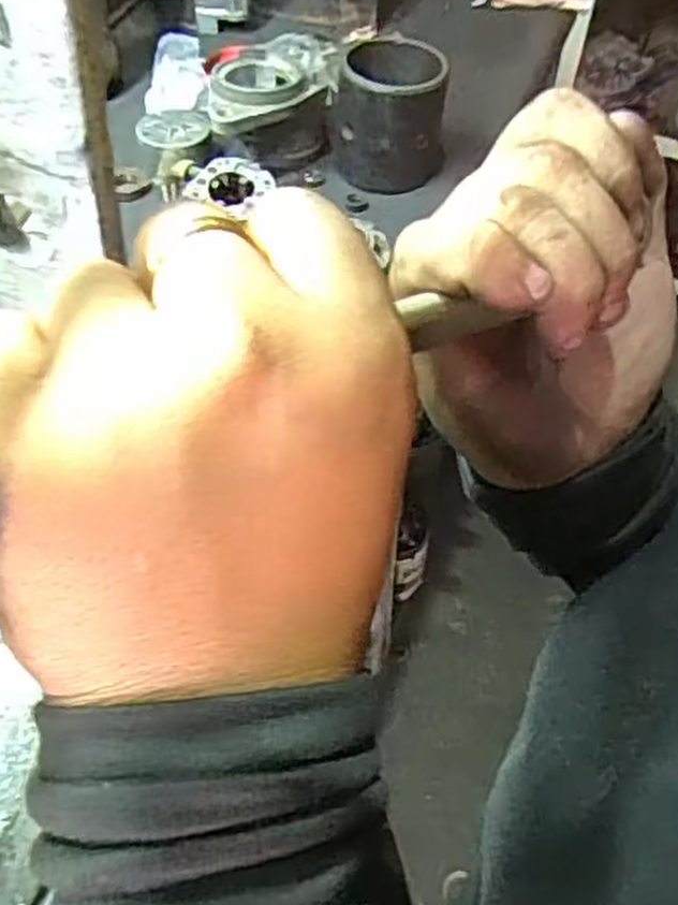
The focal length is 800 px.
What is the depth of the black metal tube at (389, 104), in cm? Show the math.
Edge pixels: (389, 34), (389, 194)
Actual span ≈ 16.6 cm
Span in pixels = 194 - 34 = 160 px
Depth = focal length × actual span / span in pixels = 800 × 16.6 / 160 = 83.0 cm
